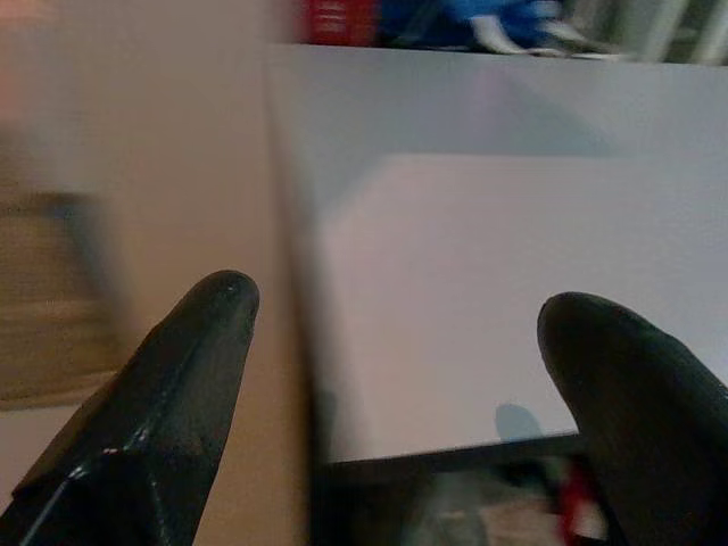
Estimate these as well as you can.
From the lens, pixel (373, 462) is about 7.1 inches away.
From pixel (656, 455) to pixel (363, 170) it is 13.2 inches.
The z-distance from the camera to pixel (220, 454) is 3.2 inches.
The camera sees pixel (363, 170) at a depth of 15.0 inches.
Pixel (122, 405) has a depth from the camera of 2.4 inches.
